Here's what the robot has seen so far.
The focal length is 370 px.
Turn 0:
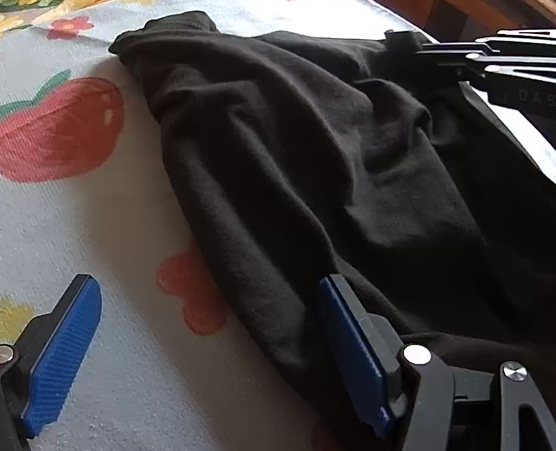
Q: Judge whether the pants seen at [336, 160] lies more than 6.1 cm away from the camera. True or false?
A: True
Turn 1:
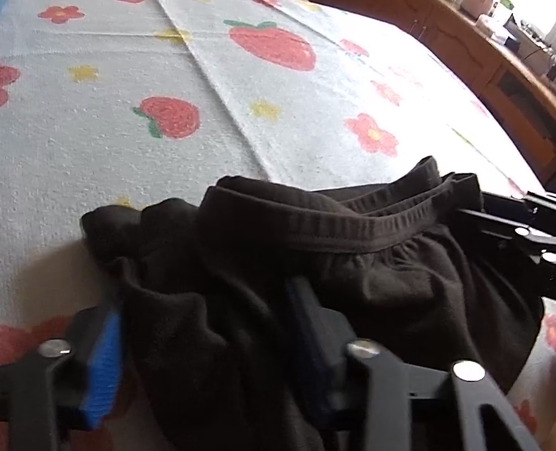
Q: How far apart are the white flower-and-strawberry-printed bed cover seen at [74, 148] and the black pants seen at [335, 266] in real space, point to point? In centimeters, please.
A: Somewhere around 12.0 cm.
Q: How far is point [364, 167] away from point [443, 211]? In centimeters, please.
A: roughly 5.9 cm
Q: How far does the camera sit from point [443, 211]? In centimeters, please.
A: The camera is 17.2 cm from point [443, 211].
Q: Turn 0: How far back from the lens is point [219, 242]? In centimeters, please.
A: Close to 12.5 cm.
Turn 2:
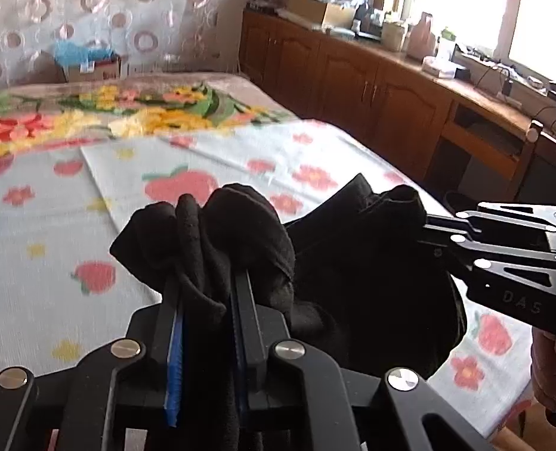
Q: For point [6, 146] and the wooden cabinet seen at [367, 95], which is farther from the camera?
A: The wooden cabinet seen at [367, 95] is the farther one.
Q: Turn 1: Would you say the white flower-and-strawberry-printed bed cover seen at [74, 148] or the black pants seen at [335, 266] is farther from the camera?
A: the white flower-and-strawberry-printed bed cover
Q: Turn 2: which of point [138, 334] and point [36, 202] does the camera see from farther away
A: Point [36, 202] is deeper.
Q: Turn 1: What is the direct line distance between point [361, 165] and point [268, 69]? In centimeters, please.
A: The distance is about 9.5 cm.
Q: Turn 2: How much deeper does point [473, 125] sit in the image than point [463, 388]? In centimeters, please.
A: Around 101.4 cm deeper.
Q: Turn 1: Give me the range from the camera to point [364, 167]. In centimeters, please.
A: Depth: 21.3 cm.
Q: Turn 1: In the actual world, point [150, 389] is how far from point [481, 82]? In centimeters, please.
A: About 146.6 cm, straight-line.
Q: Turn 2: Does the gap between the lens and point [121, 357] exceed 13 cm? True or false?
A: False
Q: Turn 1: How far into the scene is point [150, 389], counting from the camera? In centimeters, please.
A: Depth: 9.6 cm.
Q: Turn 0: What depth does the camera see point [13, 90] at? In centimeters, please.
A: 16.1 cm.
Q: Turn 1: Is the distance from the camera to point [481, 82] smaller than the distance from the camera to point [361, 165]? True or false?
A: False
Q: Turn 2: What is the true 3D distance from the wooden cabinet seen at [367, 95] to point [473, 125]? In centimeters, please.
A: About 50.8 cm.
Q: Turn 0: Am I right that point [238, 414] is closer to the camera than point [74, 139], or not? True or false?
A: True
